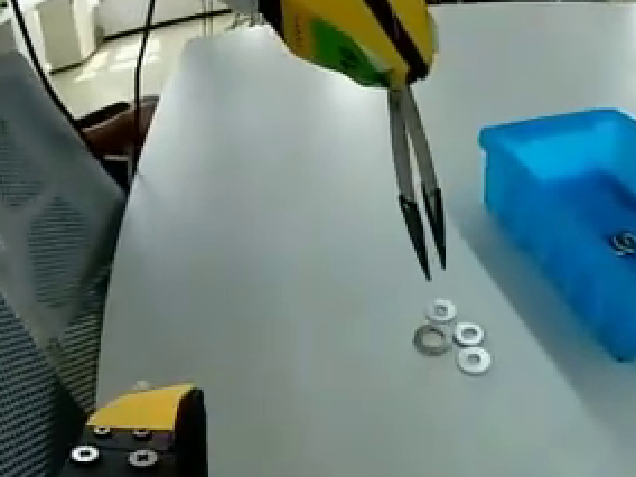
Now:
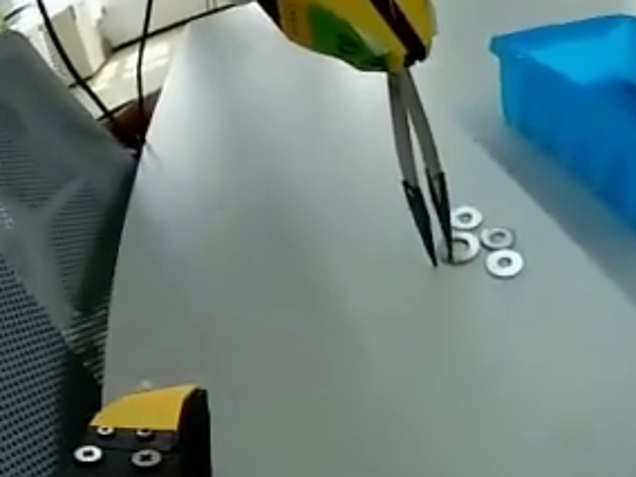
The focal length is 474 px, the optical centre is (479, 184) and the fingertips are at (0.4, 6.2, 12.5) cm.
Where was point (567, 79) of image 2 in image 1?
[547, 190]
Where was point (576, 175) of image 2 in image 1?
[548, 277]
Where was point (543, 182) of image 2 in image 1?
[516, 281]
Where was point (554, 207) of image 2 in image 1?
[523, 308]
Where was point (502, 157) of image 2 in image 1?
[480, 250]
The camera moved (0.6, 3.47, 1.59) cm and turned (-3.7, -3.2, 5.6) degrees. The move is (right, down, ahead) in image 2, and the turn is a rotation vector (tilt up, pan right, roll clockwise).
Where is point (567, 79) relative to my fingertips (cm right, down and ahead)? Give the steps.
Match in image 1: (547, 190)
Lens distortion: small
With the camera's turn undone = (547, 190) rotated by (3.7, 3.2, -5.6) degrees = (573, 151)
Disparity in y = 151 - 79 = 72 px
Pixels from centre = 151 - 184 = -33 px
Depth = (focal length * move down - pixels from centre * move ahead) / disparity = (474 * 3.47 - (-33) * 1.59) / 72 = (1644.78 - (-52.47)) / 72 = 1697.25 / 72 = 23.6 cm
Right of the camera: about 4.5 cm
Down from the camera: about -5.4 cm
From the fingertips = (right, down, depth) - fingertips = (4.5, -5.4, 23.6) - (0.4, 6.2, 12.5) = (4.1, -11.6, 11.1) cm
Between the fingers? no
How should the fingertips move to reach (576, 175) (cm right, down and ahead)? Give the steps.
Match in image 1: (548, 277)
Lens distortion: small
With the camera's turn undone = (548, 277) rotated by (3.7, 3.2, -5.6) degrees = (582, 238)
Disparity in y = 238 - 175 = 63 px
Pixels from centre = 238 - 184 = 54 px
Depth = (focal length * move down - pixels from centre * move ahead) / disparity = (474 * 3.47 - 54 * 1.59) / 63 = (1644.78 - 85.86) / 63 = 1558.92 / 63 = 24.7 cm
Right of the camera = (x - centre x) * depth / focal length = (576 - 479) * 24.7 / 474 = 5.1 cm
Down from the camera = (y - centre y) * depth / focal length = (175 - 184) * 24.7 / 474 = -0.5 cm
From the fingertips = (right, down, depth) - fingertips = (5.1, -0.5, 24.7) - (0.4, 6.2, 12.5) = (4.7, -6.7, 12.2) cm
Between the fingers? no
